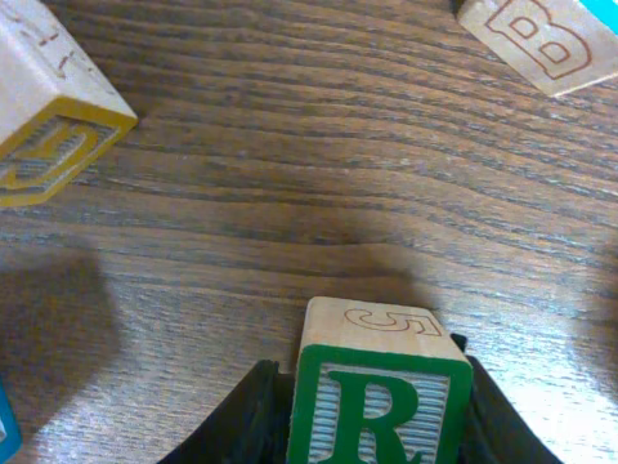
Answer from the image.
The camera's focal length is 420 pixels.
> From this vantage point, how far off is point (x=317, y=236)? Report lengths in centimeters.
10.0
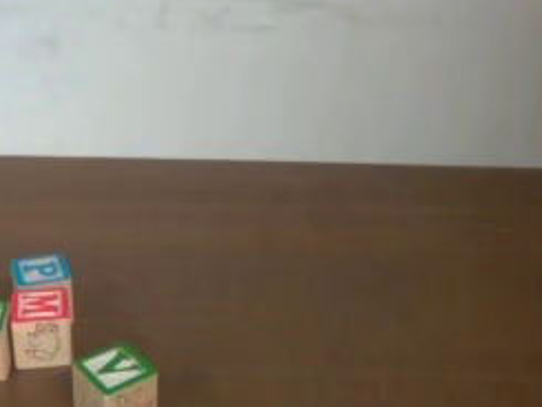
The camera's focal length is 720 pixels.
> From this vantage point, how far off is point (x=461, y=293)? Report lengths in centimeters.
47.4
